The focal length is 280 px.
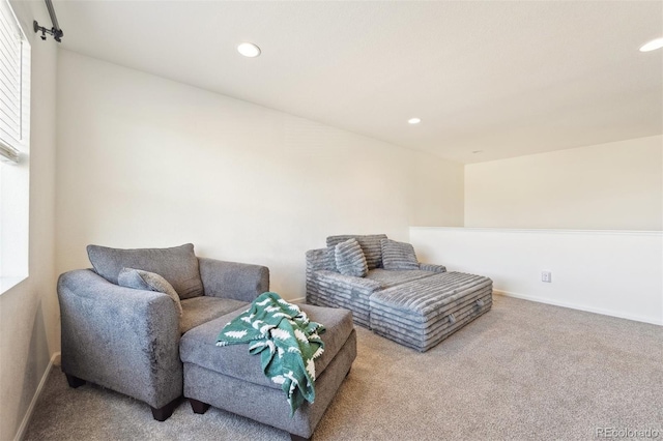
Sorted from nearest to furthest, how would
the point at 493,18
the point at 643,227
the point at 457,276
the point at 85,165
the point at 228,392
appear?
1. the point at 228,392
2. the point at 493,18
3. the point at 85,165
4. the point at 457,276
5. the point at 643,227

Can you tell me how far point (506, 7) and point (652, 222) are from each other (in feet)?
14.4

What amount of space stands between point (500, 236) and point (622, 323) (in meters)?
1.44

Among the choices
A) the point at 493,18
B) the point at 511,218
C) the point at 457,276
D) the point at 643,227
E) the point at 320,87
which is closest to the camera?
the point at 493,18

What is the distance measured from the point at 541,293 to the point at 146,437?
13.5 feet

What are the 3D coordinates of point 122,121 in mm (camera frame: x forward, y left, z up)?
(2242, 1647, 781)

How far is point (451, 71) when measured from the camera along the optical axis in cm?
223

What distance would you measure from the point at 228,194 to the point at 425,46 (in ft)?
6.78

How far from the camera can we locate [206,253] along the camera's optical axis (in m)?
2.64

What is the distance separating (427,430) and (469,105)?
110 inches

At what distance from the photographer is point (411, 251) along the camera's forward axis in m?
3.64

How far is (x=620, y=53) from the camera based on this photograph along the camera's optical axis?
196 cm

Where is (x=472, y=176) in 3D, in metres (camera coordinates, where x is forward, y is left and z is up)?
(5.74, -2.86, 0.89)

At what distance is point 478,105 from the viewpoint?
286 cm

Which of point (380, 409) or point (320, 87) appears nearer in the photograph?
point (380, 409)

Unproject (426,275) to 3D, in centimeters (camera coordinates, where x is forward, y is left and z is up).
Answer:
(309, -103, -60)

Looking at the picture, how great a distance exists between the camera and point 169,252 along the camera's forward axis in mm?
2137

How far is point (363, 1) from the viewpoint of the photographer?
1.53 metres

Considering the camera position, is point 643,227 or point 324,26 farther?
point 643,227

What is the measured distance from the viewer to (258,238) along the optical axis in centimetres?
298

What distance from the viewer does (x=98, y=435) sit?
4.36ft

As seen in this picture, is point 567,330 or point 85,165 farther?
point 567,330

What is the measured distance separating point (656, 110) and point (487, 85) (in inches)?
83.0
